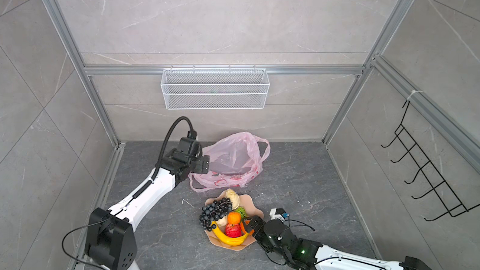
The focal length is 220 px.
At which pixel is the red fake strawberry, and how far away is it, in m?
(232, 230), 0.832 m
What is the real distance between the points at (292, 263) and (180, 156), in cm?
44.5
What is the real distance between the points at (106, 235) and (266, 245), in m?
0.486
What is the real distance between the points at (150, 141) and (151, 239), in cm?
56.7
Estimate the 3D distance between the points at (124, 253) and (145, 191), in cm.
13.9
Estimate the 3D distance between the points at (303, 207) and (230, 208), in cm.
36.0
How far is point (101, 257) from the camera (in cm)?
46.2
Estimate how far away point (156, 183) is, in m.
0.549
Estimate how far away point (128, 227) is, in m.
0.443
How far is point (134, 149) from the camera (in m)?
1.199
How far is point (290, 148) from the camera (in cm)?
120.6
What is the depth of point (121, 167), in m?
1.127
